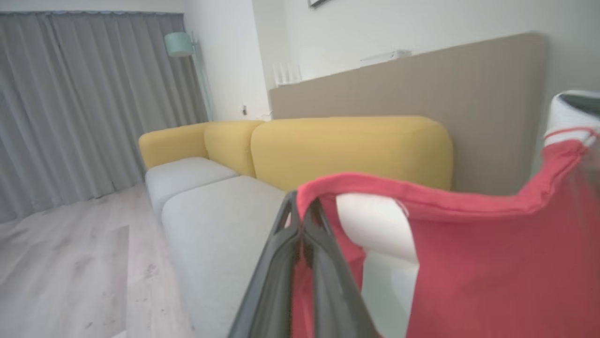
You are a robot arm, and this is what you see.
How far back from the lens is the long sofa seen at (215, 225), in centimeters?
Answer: Maybe 87.7 cm.
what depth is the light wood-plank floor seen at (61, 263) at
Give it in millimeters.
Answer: Its depth is about 1405 mm.
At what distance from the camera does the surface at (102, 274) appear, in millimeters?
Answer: 1259 mm.
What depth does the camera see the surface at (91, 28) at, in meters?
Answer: Somewhere near 2.416 m.
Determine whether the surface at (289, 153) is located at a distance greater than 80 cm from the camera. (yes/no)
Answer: Yes.
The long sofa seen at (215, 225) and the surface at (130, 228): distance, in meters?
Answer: That's roughly 1.361 m.
